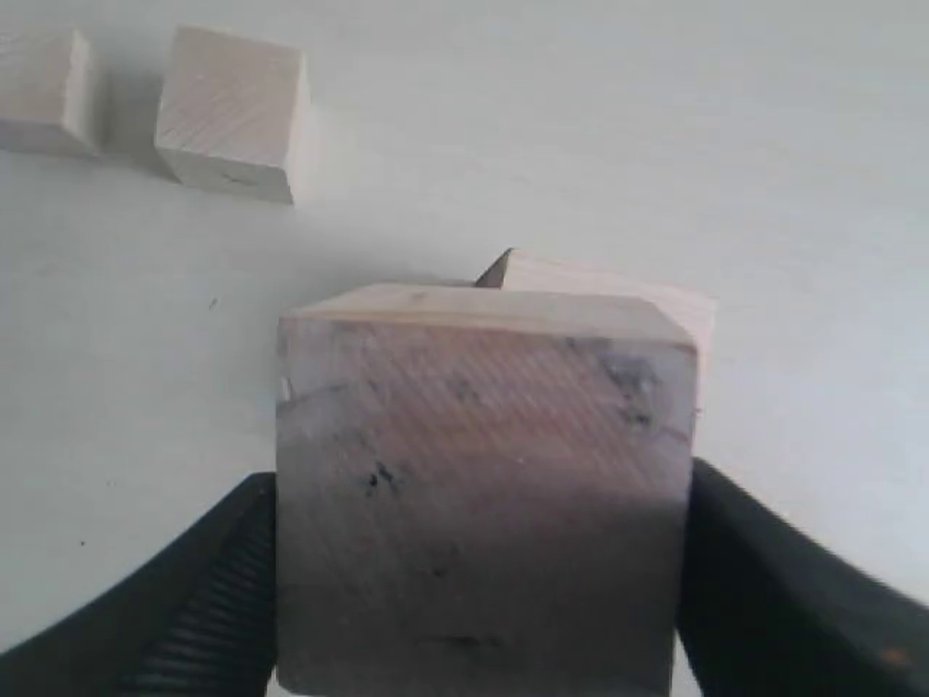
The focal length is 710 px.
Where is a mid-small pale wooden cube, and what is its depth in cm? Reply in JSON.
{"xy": [237, 93], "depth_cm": 27.4}
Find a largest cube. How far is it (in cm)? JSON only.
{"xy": [485, 446], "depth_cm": 10.0}
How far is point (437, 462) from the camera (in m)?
0.10
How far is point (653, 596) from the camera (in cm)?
10.0
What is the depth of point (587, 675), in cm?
10.2
